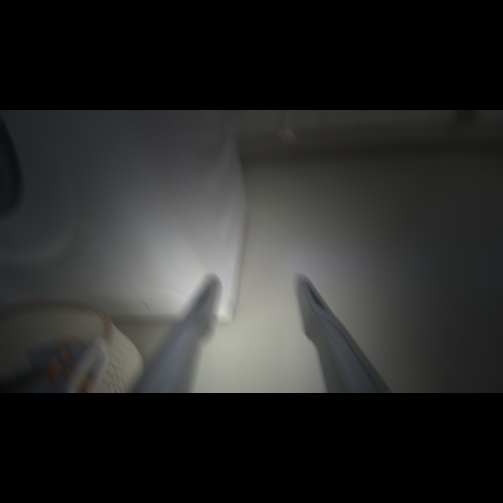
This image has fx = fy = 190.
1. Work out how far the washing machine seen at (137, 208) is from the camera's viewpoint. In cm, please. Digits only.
19.5
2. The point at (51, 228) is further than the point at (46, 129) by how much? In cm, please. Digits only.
9.9
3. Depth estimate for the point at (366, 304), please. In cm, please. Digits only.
39.9
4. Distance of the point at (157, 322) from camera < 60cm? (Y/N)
Y.
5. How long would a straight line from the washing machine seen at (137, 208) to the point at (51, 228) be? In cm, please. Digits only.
16.4
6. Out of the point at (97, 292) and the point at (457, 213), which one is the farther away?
point at (457, 213)
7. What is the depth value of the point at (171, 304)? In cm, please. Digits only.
36.7
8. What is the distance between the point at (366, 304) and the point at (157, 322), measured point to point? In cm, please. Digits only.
46.0
